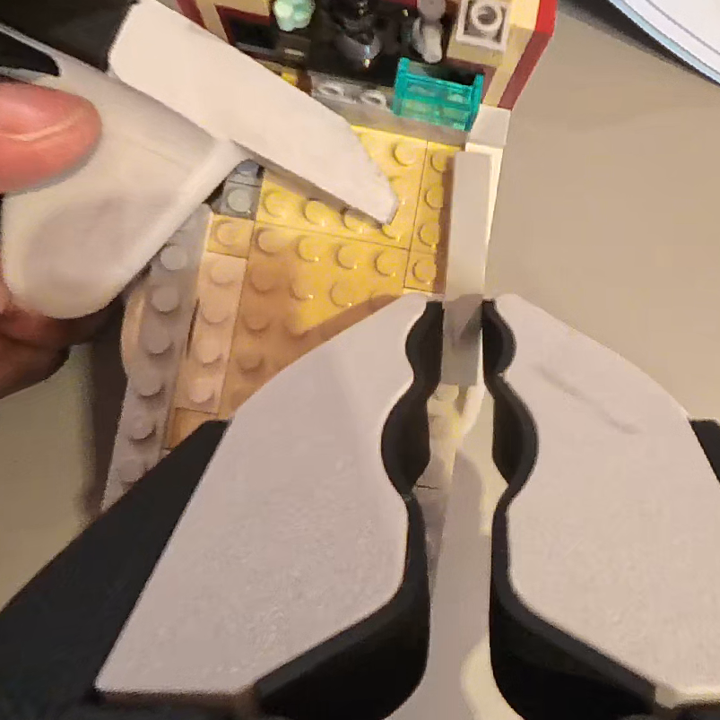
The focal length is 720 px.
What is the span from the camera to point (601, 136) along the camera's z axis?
0.768 feet

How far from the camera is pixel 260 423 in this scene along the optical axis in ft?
0.322

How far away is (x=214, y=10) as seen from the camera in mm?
133

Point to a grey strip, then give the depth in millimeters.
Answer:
(470, 224), 144 millimeters

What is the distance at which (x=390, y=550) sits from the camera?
0.078m

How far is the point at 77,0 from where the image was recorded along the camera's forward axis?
0.130 metres

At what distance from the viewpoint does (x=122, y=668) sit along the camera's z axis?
2.77 inches

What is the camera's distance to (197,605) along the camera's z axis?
7.5 centimetres

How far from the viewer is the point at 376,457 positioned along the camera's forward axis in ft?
0.296
